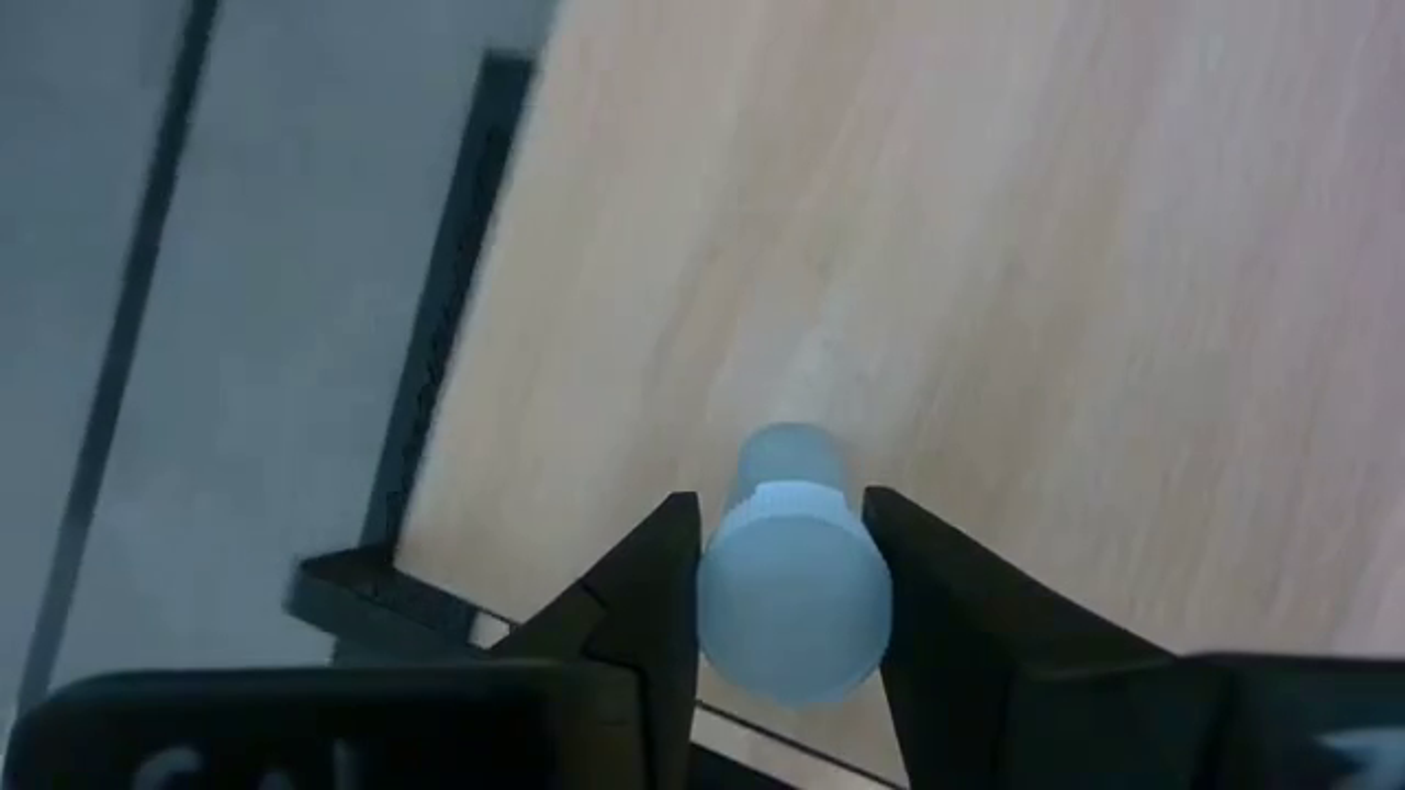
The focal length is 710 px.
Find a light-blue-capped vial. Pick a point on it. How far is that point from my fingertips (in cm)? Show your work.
Where the fingertips would meet: at (775, 526), depth ~ 11.0 cm
Light-blue-capped vial: at (793, 587), depth ~ 8.5 cm
Forward = object depth - fingertip depth = 8.5 - 11.0 = -2.5 cm
Right of the fingertips ~ 0.0 cm
Down from the fingertips ~ 0.3 cm
Distance = sqrt(forward**2 + right**2 + down**2) = sqrt((-2.5)**2 + 0.0**2 + 0.3**2) = 2.5 cm
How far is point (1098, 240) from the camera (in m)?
0.142
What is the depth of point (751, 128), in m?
0.159
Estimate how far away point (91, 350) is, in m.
1.159
